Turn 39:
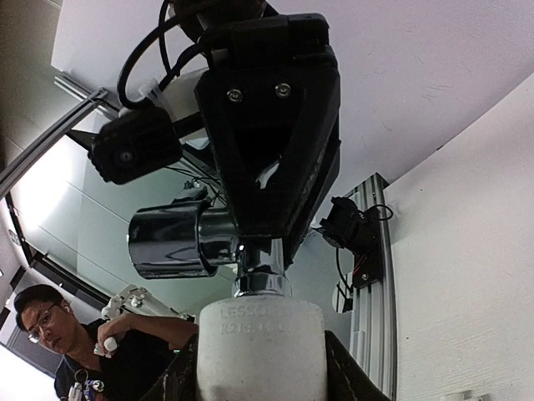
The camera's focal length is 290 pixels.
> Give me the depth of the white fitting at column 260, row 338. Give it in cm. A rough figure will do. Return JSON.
{"value_cm": 7}
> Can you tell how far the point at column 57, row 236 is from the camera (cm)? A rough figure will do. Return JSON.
{"value_cm": 224}
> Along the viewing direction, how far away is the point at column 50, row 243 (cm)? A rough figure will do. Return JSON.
{"value_cm": 243}
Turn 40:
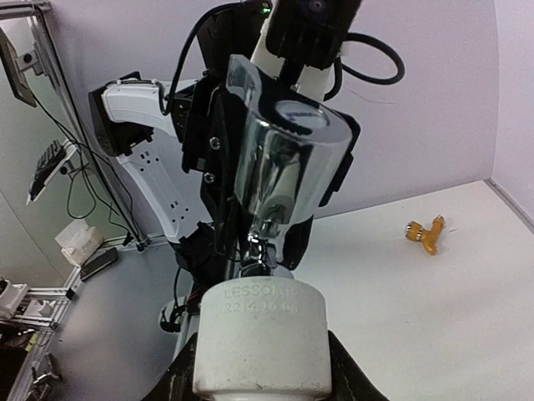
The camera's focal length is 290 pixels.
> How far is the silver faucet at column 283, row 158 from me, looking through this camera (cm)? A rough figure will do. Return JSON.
{"value_cm": 7}
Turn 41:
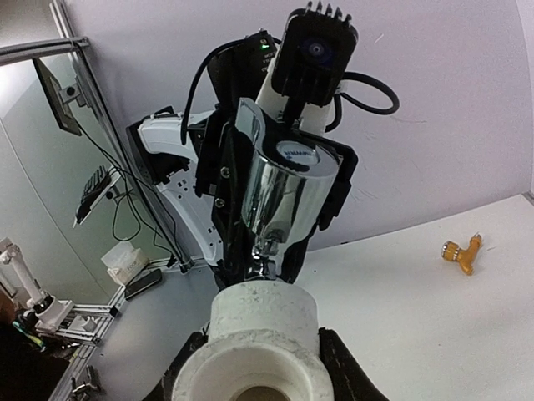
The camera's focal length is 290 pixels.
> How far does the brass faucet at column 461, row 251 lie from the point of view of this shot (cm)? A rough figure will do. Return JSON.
{"value_cm": 49}
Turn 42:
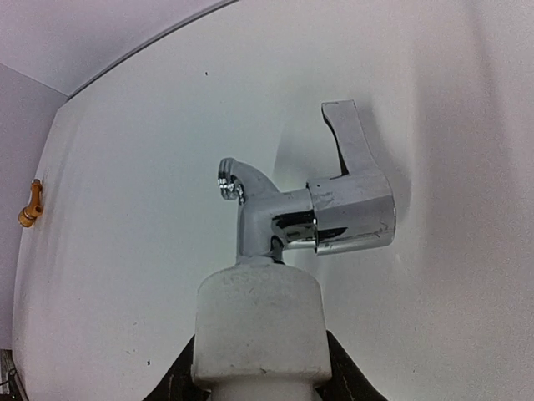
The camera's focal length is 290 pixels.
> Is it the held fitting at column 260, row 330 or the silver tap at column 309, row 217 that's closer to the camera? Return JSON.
{"value": "held fitting"}
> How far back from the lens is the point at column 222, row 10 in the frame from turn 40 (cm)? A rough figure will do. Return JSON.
{"value_cm": 18}
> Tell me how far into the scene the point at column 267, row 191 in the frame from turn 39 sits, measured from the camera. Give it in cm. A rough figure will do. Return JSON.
{"value_cm": 10}
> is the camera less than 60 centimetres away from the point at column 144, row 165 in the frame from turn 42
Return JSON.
{"value": true}
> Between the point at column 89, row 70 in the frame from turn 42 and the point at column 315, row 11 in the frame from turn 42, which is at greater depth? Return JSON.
{"value": "point at column 89, row 70 in the frame from turn 42"}
